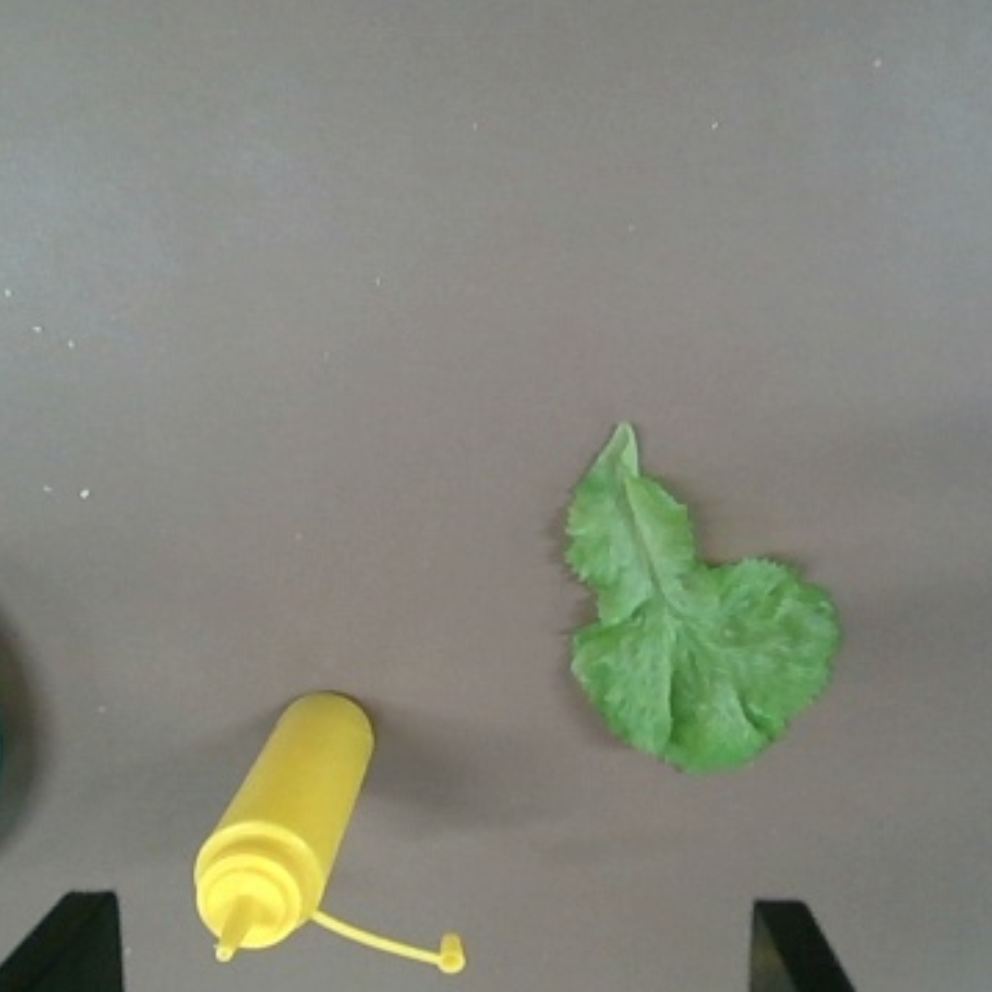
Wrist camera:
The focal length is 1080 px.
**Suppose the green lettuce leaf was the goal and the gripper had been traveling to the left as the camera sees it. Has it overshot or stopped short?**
overshot

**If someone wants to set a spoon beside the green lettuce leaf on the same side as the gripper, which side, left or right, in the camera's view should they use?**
left

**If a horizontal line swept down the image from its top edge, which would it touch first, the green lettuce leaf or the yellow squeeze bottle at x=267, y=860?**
the green lettuce leaf

